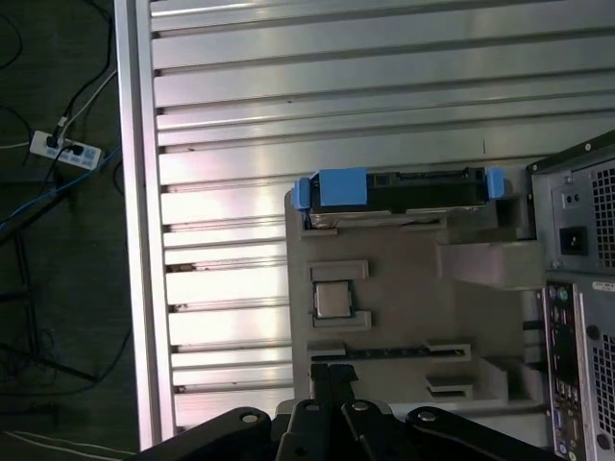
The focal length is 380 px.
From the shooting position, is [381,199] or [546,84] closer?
[381,199]

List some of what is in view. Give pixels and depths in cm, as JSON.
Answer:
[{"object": "disk", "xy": [393, 192], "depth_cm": 21.5}, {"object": "power strip", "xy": [62, 147], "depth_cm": 121.1}, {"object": "small square chip", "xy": [332, 299], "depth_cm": 35.2}, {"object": "holder", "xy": [385, 318], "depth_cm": 35.7}]

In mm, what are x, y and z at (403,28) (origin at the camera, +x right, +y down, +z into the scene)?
(96, -206, 374)

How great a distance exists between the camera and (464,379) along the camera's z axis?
0.346 meters

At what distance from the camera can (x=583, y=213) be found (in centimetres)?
31.0

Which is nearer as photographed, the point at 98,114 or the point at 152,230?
the point at 152,230

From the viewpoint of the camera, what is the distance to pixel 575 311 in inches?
11.91

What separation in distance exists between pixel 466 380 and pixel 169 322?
11.28 inches

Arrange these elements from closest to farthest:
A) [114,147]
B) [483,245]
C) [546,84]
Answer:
1. [483,245]
2. [546,84]
3. [114,147]

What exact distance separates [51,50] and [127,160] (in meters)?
1.251

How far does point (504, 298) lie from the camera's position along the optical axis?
356mm

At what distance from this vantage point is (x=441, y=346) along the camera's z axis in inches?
13.19

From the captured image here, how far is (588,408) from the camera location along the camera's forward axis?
29.6cm

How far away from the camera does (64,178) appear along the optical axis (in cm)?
123.9

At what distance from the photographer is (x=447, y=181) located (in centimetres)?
21.5

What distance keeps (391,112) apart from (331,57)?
0.273ft

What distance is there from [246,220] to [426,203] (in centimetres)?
20.4

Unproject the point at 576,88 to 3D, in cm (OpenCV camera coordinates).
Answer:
(26.2, -14.3, 36.6)
